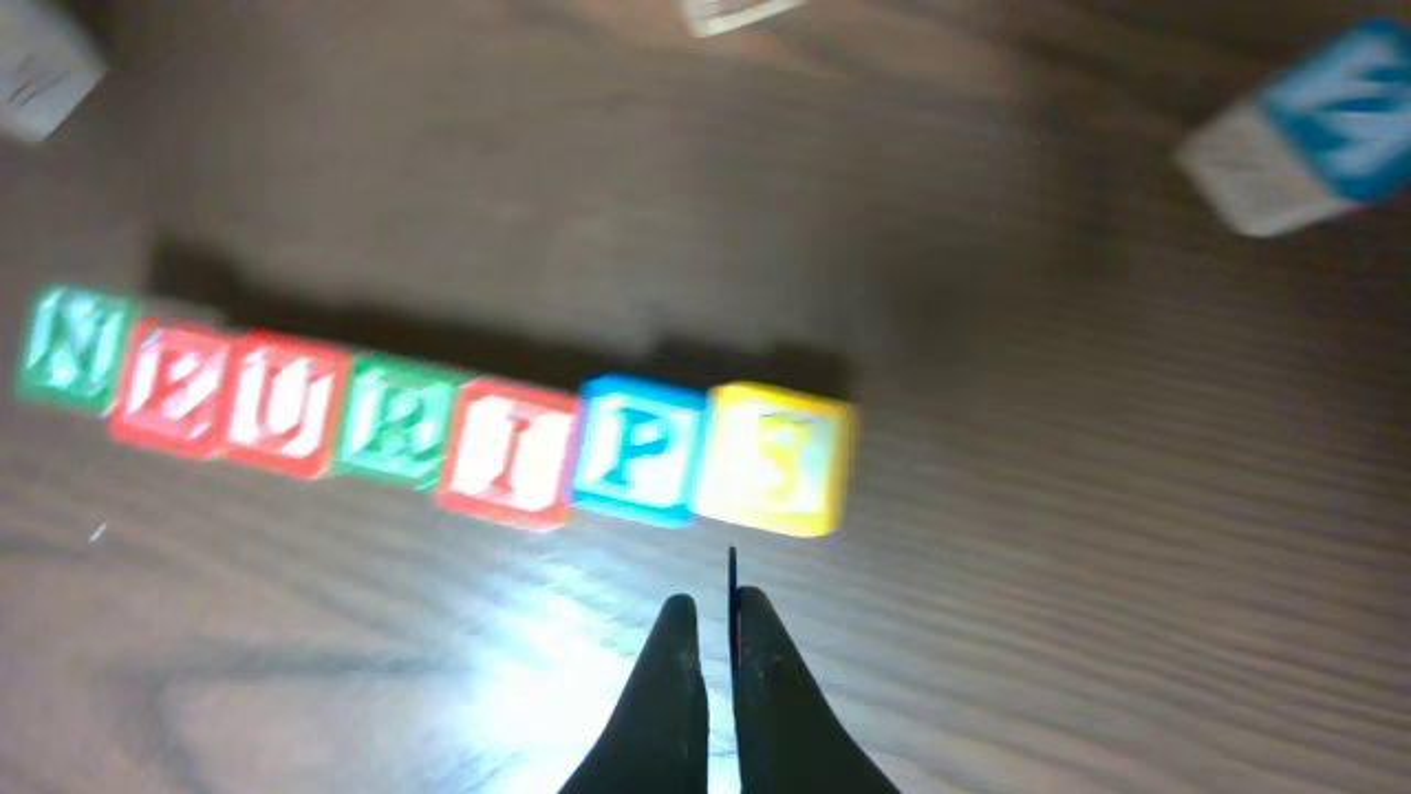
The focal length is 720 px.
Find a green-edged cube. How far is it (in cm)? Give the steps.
Pixel: (80, 320)
Opposite edges: (60, 407), (89, 291)
Span in the image = √((89 − 60)² + (407 − 291)²) = 120 px
Actual span ≈ 3.0 cm
Distance from the camera = focal length × actual span / span in the image = 720 × 3.0 / 120 = 18.0 cm
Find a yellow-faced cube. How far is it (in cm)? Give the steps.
Pixel: (772, 484)
Opposite edges: (706, 448), (845, 471)
Span in the image = √((845 − 706)² + (471 − 448)²) = 141 px
Actual span ≈ 3.1 cm
Distance from the camera = focal length × actual span / span in the image = 720 × 3.1 / 141 = 15.8 cm
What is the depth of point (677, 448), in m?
0.162
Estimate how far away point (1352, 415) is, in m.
0.172
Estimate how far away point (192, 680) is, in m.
0.209
